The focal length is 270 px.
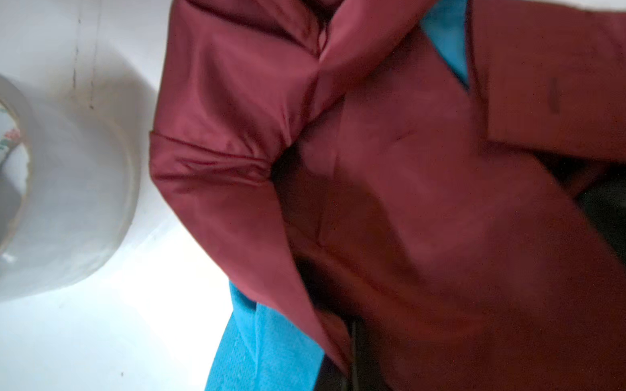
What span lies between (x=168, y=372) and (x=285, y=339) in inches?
3.17

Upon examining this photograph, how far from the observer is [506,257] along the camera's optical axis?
11.5cm

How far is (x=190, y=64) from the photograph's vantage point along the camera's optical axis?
110 mm

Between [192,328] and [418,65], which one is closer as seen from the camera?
[418,65]

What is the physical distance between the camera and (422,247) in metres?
0.120

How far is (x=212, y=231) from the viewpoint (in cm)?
10.7

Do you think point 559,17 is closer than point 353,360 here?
No

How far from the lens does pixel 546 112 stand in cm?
10.2

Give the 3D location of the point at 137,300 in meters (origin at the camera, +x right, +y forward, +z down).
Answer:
(-0.092, 0.161, 0.052)

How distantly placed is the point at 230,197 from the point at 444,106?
0.106 m

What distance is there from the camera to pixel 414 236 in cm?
12.1

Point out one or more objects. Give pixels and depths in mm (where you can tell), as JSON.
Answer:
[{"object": "clear tape roll", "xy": [39, 199]}, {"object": "cloth", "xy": [414, 199], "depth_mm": 122}]

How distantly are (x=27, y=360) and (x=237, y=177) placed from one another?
6.14 inches

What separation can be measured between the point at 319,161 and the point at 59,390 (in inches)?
6.89

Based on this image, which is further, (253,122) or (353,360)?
(253,122)

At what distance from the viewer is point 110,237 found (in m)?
0.158

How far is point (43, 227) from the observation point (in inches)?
4.87

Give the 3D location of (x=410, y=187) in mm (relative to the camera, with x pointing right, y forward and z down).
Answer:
(47, 123, -4)
